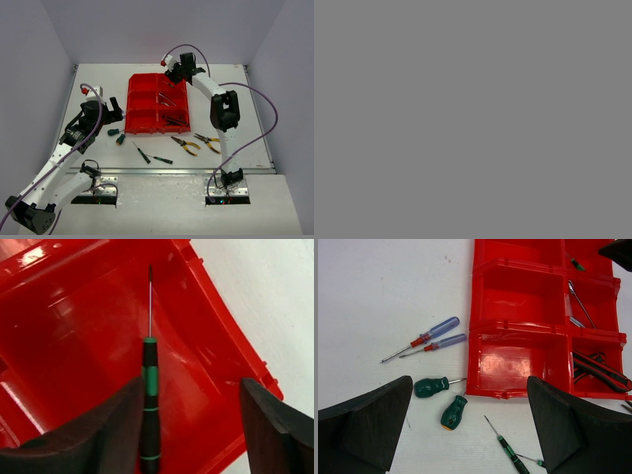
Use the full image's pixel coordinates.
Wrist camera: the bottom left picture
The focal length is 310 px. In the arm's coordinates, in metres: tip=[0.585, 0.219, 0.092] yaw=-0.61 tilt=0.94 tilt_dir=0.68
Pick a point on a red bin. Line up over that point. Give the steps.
Red bin: pixel (215, 327)
Spot straight below the gripper: (152, 375)
Gap right in the picture ≈ 0.030 m
Gap up in the picture ≈ 0.031 m
Picture right, in the arm's axes = (cos(yaw), sin(yaw)) = (cos(-0.61), sin(-0.61)) = (0.820, -0.573)
Picture up, in the arm's axes = (-sin(yaw), cos(yaw)) = (0.573, 0.820)
Move = gap right · picture right + gap up · picture up = 0.030 · (0.820, -0.573) + 0.031 · (0.573, 0.820) = (0.042, 0.008) m
New position = tip + move = (0.585, 0.219) + (0.042, 0.008) = (0.627, 0.227) m
Distance to move = √(0.042² + 0.008²) = 0.043 m
Already lined up (within 0.02 m)? 0.043 ≥ 0.02, so no
